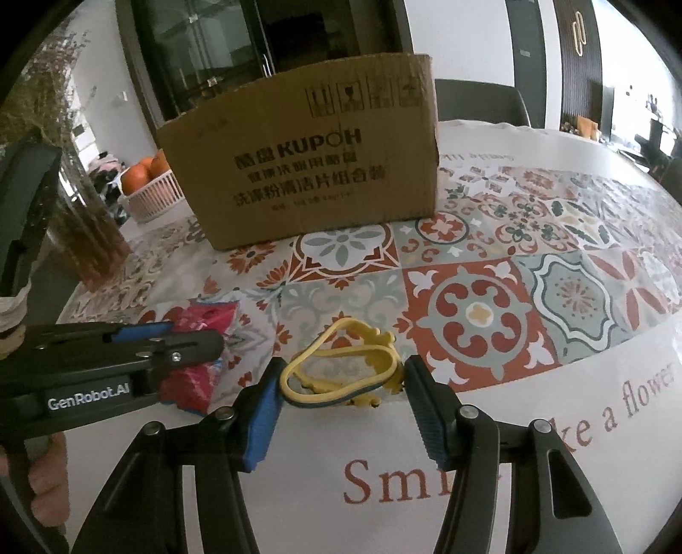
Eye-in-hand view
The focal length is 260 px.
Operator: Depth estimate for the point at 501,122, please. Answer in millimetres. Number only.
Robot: 502
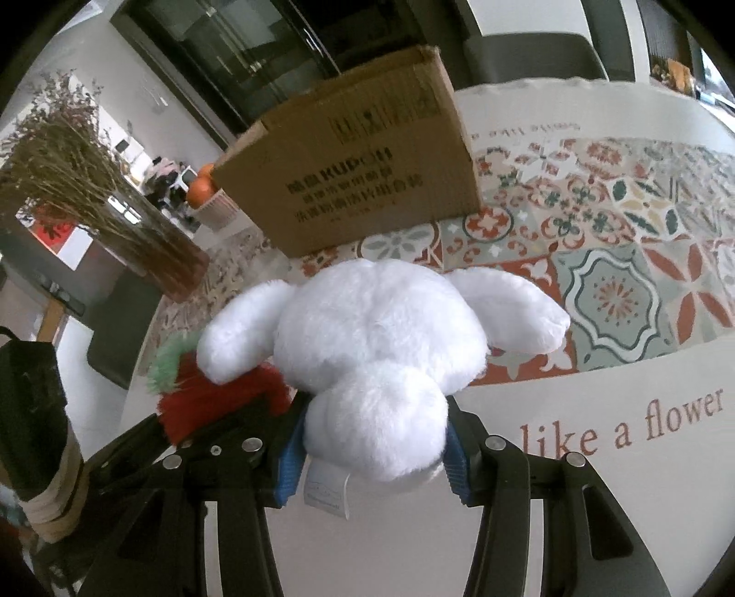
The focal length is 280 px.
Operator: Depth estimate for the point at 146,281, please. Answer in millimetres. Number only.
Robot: 403
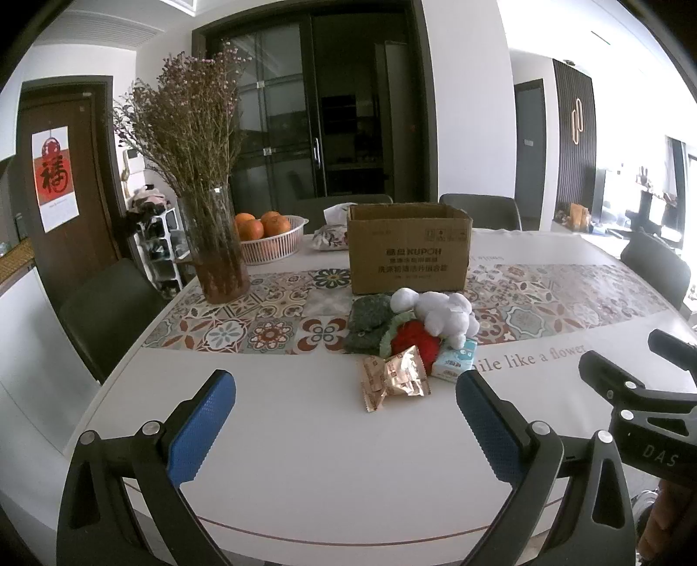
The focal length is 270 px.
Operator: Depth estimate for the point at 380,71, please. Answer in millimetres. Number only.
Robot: 1336
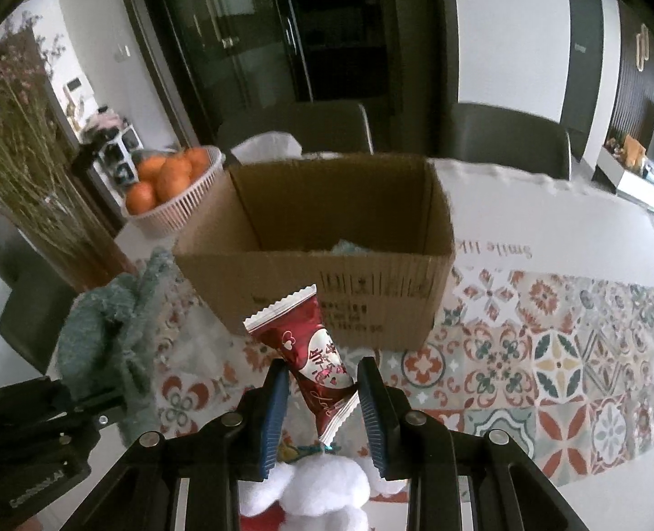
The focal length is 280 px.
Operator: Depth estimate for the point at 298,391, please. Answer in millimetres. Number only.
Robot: 276
